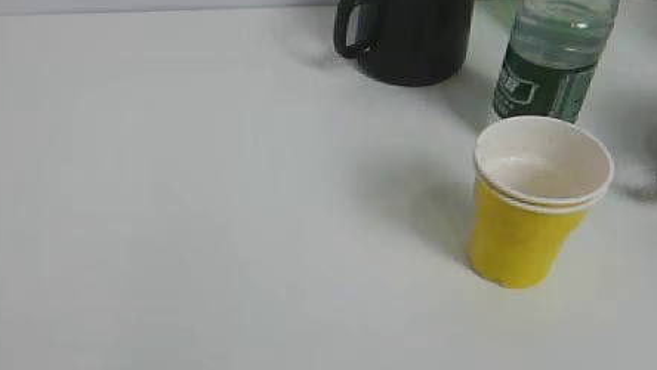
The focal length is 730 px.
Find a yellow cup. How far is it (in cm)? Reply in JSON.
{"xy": [536, 202], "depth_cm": 38.3}
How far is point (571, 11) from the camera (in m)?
0.46
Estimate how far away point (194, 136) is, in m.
0.55
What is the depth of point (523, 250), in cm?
41.3
